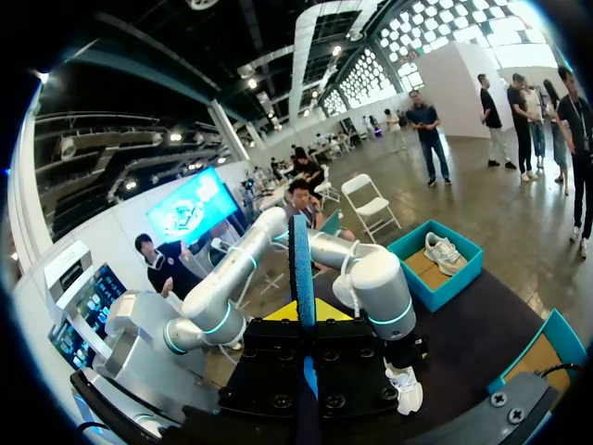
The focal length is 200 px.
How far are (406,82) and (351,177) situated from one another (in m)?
4.522

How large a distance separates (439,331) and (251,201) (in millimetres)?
4503

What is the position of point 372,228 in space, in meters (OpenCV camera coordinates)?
(0.922, 0.009, 2.781)

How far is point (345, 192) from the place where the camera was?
8.294 feet

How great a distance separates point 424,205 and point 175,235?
11.385ft

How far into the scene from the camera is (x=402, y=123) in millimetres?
6226

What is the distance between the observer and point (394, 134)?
586.8cm

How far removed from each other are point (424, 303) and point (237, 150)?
6432 mm

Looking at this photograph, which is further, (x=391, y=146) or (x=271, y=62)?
(x=391, y=146)

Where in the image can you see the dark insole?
(299, 250)

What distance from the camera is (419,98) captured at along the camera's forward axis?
211.1cm

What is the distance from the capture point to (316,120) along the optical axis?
6.977m

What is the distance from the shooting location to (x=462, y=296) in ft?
1.888

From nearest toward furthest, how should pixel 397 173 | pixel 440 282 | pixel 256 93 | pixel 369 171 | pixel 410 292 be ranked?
pixel 440 282, pixel 410 292, pixel 397 173, pixel 369 171, pixel 256 93

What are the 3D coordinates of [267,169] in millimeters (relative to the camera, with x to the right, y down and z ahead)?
(-1574, -2191, 6950)

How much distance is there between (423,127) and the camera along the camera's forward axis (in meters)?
2.318

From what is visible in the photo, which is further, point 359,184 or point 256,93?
point 256,93

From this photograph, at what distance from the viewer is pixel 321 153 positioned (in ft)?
23.400
